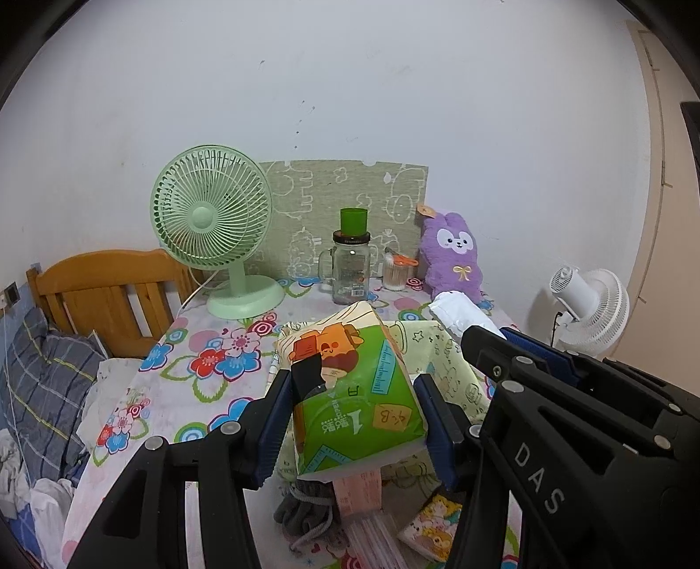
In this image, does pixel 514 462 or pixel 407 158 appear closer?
pixel 514 462

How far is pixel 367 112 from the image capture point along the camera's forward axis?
522mm

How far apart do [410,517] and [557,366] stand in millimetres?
208

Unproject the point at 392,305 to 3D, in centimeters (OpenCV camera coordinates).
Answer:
(8.7, 4.4, 55.4)

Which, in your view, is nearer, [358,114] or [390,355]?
[390,355]

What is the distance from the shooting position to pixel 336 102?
50.7 centimetres

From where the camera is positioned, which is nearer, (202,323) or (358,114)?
(202,323)

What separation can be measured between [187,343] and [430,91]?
2.424ft

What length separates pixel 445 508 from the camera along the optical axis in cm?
16.9

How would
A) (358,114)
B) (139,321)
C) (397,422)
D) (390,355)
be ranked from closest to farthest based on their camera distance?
(397,422) < (390,355) < (358,114) < (139,321)

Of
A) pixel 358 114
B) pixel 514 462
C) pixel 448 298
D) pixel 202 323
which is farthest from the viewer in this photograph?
pixel 358 114

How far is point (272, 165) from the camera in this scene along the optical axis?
1.830 ft

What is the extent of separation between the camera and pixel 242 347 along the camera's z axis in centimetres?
41.6

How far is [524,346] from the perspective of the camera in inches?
4.46

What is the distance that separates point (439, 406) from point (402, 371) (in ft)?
0.077

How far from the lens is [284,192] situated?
58.7 centimetres

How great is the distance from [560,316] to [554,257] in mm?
215

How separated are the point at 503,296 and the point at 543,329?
0.286 m

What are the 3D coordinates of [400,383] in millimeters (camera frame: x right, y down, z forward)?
(19, 38, 98)

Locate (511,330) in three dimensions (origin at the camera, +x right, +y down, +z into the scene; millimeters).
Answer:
(87, 23, 125)

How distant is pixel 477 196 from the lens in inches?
24.25

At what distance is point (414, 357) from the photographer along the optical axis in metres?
0.332

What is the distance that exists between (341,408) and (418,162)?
609 millimetres
